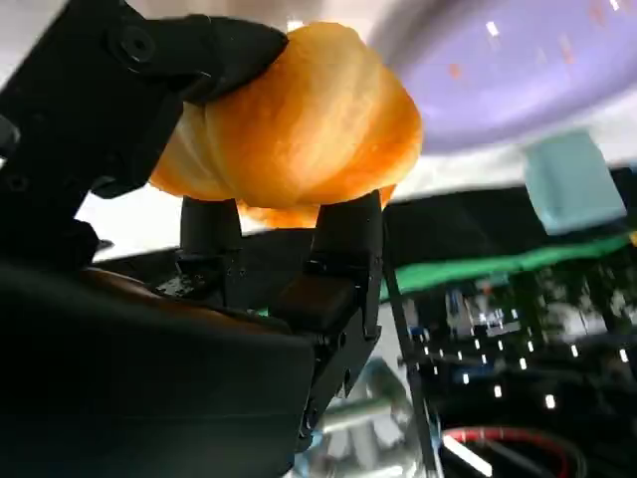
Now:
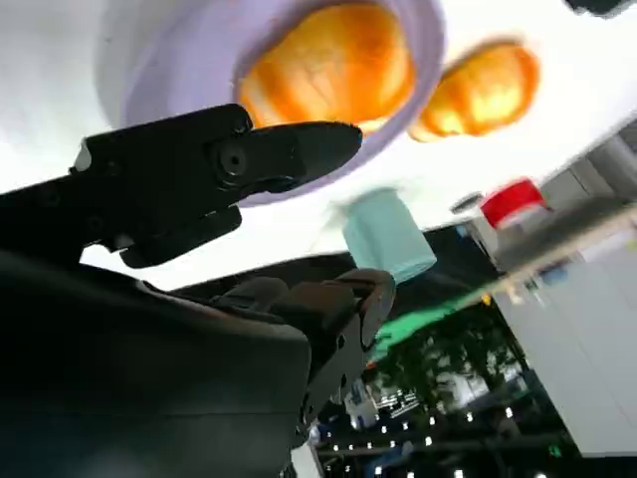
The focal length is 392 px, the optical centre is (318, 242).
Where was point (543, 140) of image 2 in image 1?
out of view
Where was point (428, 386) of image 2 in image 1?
[536, 314]
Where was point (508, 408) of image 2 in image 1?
[622, 350]
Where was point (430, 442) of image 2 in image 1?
[525, 365]
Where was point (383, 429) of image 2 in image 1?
[476, 344]
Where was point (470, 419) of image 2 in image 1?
[575, 353]
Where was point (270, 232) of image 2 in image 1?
[443, 165]
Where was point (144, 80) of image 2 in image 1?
[404, 43]
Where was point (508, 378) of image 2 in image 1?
[634, 323]
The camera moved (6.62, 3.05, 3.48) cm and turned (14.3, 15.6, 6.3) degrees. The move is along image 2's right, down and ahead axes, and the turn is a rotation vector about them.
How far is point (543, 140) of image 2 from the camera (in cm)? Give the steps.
Same point in image 1: out of view, so can't triangulate
Depth ≈ 52.1 cm
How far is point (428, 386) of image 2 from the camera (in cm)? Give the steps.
Same point in image 1: (536, 314)
Lens distortion: small
Corrected for the turn = (536, 314) rotated by (-14.3, -15.6, -6.3) degrees = (433, 390)
Parallax in x = 433 - 428 = 5 px, too small to triangulate
Depth ≈ 403.5 cm
